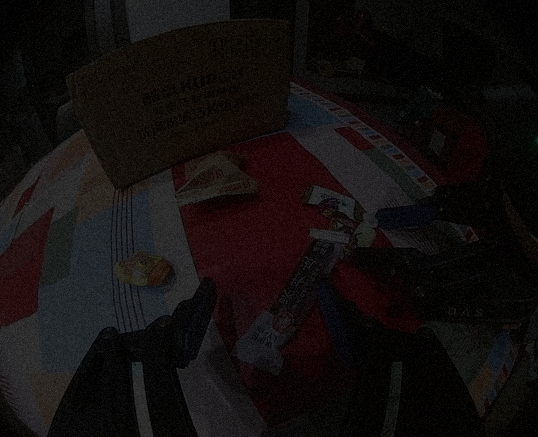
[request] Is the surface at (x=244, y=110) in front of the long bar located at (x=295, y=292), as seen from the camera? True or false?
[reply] False
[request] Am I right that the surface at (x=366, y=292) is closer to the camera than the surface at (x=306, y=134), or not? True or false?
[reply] True
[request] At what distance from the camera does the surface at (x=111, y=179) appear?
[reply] 17.7 centimetres
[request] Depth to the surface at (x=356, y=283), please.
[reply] 14.1 centimetres
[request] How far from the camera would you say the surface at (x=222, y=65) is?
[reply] 15.0 centimetres
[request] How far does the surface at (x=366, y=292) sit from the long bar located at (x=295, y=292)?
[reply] 5.9 centimetres
